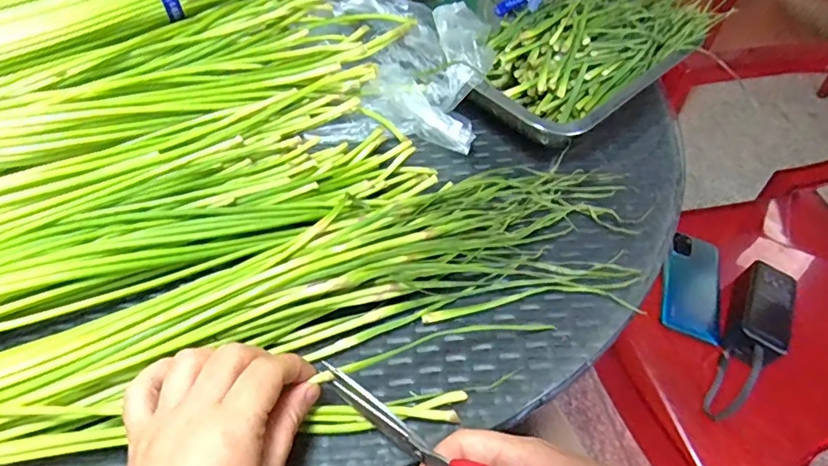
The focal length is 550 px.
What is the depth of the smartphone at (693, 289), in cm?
71.8
